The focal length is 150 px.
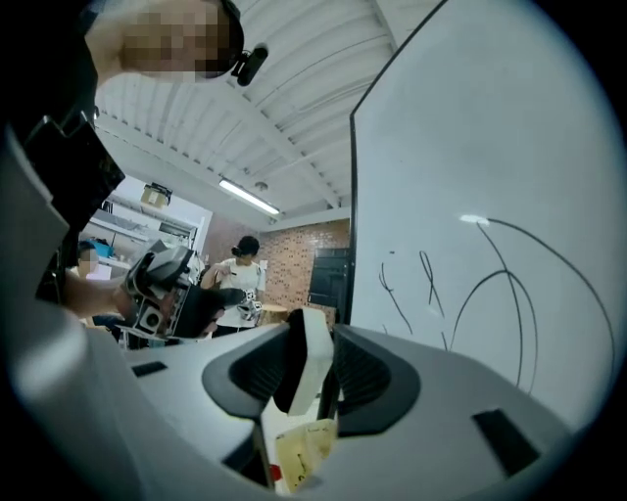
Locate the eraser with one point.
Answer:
[307,361]

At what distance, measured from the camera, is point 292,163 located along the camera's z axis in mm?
1717

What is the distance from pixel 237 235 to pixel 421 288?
5.342 m

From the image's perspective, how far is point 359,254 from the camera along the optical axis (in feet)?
0.748

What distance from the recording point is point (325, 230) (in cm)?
282.4

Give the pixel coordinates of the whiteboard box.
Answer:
(305, 449)

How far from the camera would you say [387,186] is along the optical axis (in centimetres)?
18.8

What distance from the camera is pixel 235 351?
0.063 m

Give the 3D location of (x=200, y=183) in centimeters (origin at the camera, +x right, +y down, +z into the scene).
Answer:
(-217.0, -128.6, 235.5)

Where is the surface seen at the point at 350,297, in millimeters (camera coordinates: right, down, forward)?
(62, 78, 227)

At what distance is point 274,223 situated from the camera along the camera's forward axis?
3727mm

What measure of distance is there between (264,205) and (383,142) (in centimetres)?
253.2

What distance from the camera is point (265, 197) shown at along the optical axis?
9.866ft

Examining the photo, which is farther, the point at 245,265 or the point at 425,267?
the point at 245,265

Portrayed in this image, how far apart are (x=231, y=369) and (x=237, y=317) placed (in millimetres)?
1271

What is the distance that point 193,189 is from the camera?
2.287 meters

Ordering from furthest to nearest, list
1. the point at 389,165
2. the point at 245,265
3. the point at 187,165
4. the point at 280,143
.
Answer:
the point at 187,165, the point at 280,143, the point at 245,265, the point at 389,165

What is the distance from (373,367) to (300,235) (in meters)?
3.121

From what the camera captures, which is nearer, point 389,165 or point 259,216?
point 389,165
